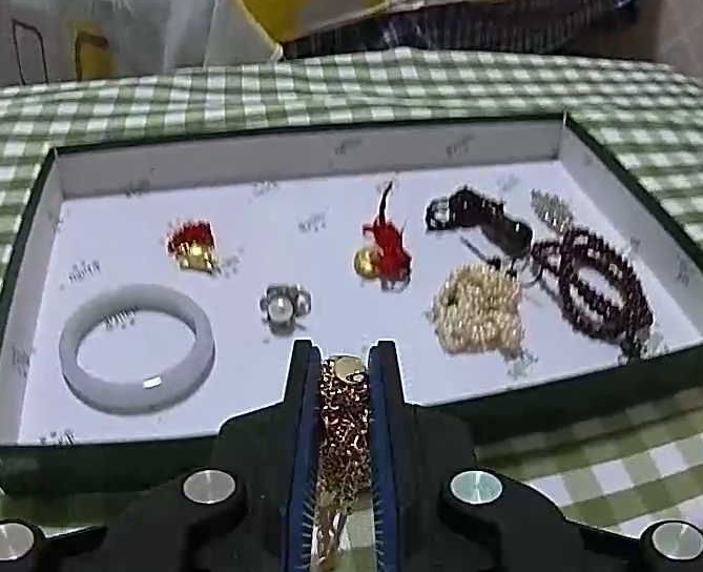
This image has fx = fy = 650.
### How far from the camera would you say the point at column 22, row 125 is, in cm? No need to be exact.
~41 centimeters

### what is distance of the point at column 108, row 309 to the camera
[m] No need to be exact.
~0.28 meters

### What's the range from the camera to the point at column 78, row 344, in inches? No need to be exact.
~10 inches

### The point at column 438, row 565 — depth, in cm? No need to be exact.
~7 centimeters

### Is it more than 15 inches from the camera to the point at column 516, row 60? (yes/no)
yes

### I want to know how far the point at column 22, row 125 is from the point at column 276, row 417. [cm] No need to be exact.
~40 centimeters

